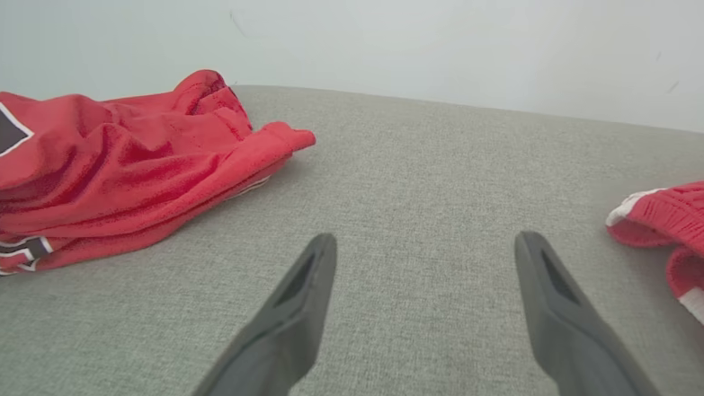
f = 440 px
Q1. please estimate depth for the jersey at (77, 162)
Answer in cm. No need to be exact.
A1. 23 cm.

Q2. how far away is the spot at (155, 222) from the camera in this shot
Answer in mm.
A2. 245 mm.

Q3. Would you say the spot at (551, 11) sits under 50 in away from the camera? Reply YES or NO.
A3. YES.

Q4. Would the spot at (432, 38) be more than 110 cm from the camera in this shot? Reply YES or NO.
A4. NO.

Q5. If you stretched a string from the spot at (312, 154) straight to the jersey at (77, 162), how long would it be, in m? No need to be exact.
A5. 0.14 m.

